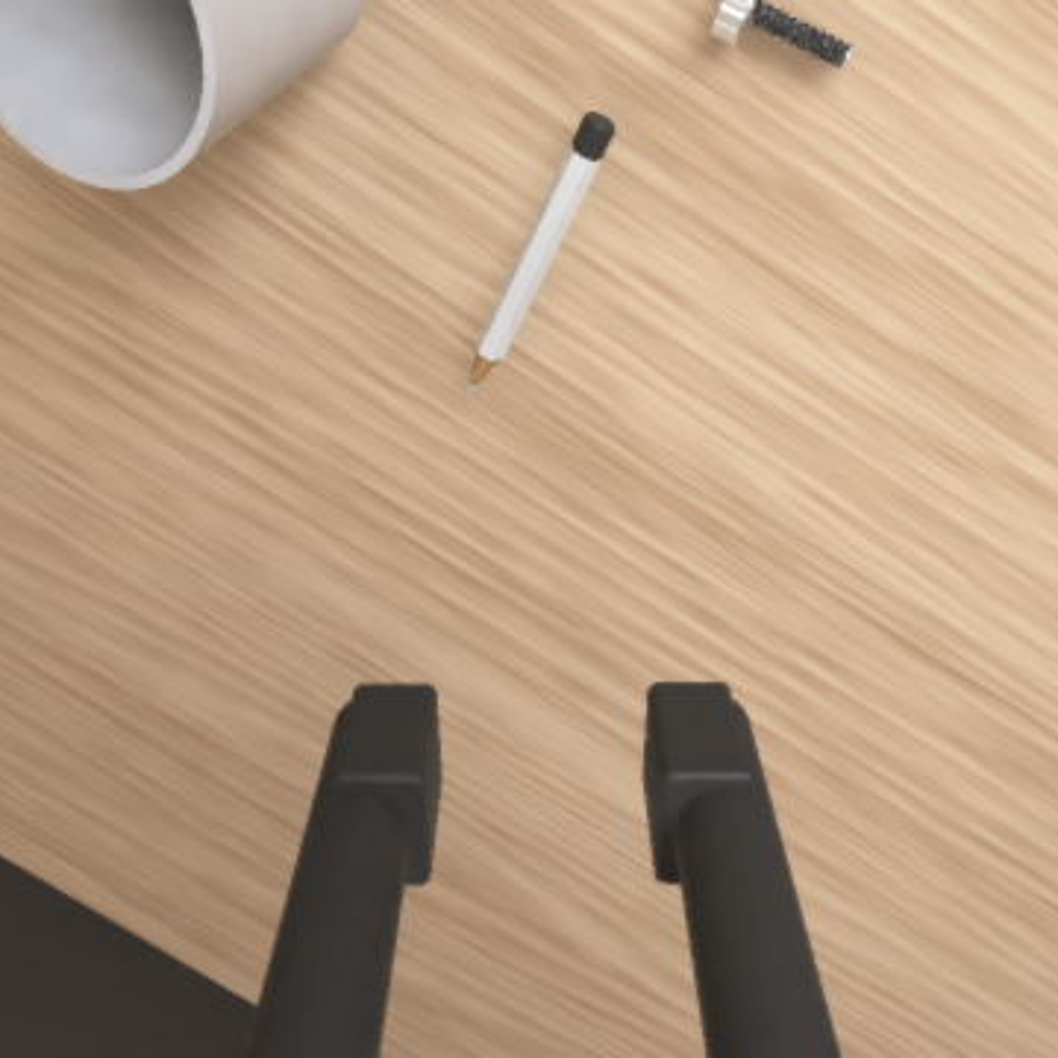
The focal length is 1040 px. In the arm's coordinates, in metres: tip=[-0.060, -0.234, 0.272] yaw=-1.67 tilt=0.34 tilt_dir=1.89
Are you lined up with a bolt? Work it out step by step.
Bolt: pixel (780, 27)
Spot straight below the gripper: (780, 183)
Gap right in the picture ≈ -0.004 m
Gap up in the picture ≈ 0.044 m
Picture right, in the arm's axes = (cos(yaw), sin(yaw)) = (cos(-1.67), sin(-1.67)) = (-0.099, -0.995)
Picture up, in the arm's axes = (-sin(yaw), cos(yaw)) = (0.995, -0.099)
Move = gap right × picture right + gap up × picture up = -0.004 × (-0.099, -0.995) + 0.044 × (0.995, -0.099) = (0.044, 0.000) m
Goal = tip + move = (-0.060, -0.234) + (0.044, 0.000) = (-0.016, -0.234) m
Length of the move = √(0.044² + 0.000²) = 0.044 m
Lined up (within 0.02 m)? 0.044 ≥ 0.02, so no
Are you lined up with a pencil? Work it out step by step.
Pencil: pixel (542, 239)
Spot straight below the gripper: (780, 183)
Gap right in the picture ≈ -0.069 m
Gap up in the picture ≈ -0.022 m
Picture right, in the arm's axes = (cos(yaw), sin(yaw)) = (cos(-1.67), sin(-1.67)) = (-0.099, -0.995)
Picture up, in the arm's axes = (-sin(yaw), cos(yaw)) = (0.995, -0.099)
Move = gap right × picture right + gap up × picture up = -0.069 × (-0.099, -0.995) + (-0.022) × (0.995, -0.099) = (-0.015, 0.071) m
Goal = tip + move = (-0.060, -0.234) + (-0.015, 0.071) = (-0.075, -0.163) m
Length of the move = √((-0.015)² + 0.071²) = 0.073 m
Lined up (within 0.02 m)? 0.073 ≥ 0.02, so no
